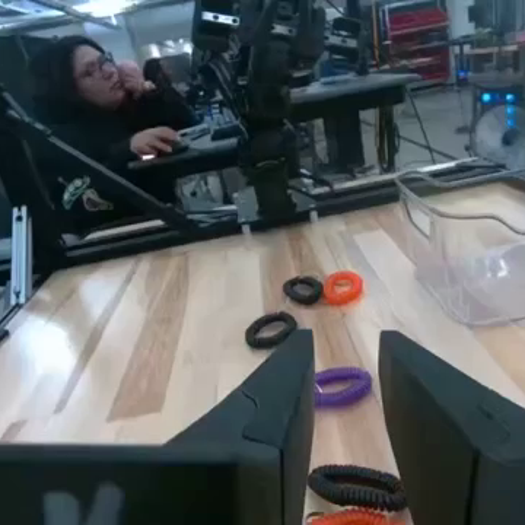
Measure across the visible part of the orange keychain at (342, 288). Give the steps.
True size ≈ 4.0 cm
Edges: (324, 288), (362, 288)
Size in the image = 362 − 324 = 38 px
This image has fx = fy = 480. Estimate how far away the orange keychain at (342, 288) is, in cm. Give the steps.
Distance = focal length × true size / size in the image = 480 × 4.0 / 38 = 50.5 cm
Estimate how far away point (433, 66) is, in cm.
398.8
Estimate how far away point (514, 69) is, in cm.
382.3
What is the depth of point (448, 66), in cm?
399.5
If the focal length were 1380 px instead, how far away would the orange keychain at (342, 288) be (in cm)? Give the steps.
Distance = focal length × true size / size in the image = 1380 × 4.0 / 38 = 145.3 cm
